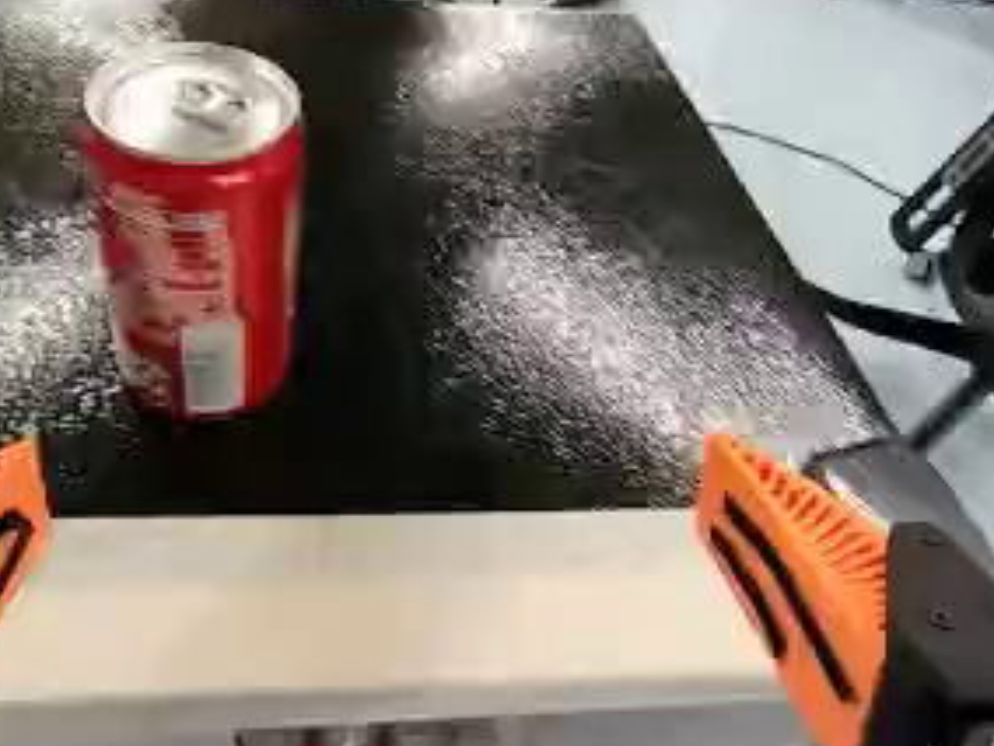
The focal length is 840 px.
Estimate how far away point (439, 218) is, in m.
0.353
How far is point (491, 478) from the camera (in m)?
0.264
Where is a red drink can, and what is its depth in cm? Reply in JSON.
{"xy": [197, 225], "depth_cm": 21.1}
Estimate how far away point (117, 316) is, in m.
0.243
